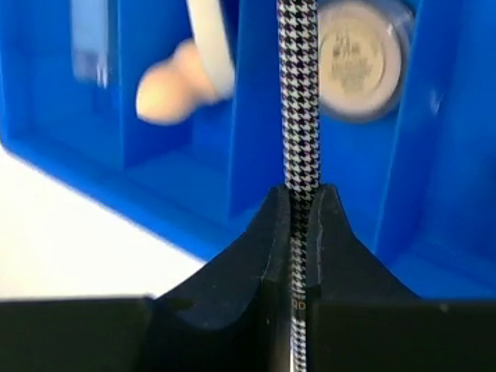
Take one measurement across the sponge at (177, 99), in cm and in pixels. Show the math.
Physical span ≈ 3.3 cm
Opposite edges: (157, 66), (188, 117)
Span in the image = √((188 − 157)² + (117 − 66)²) = 60 px
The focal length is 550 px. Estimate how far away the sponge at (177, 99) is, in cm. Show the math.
Depth = focal length × physical span / span in the image = 550 × 3.3 / 60 = 30.2 cm
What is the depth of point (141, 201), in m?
0.291
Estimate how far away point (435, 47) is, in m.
0.230
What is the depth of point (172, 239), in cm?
27.6
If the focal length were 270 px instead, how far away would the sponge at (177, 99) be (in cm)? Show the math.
Depth = focal length × physical span / span in the image = 270 × 3.3 / 60 = 14.8 cm
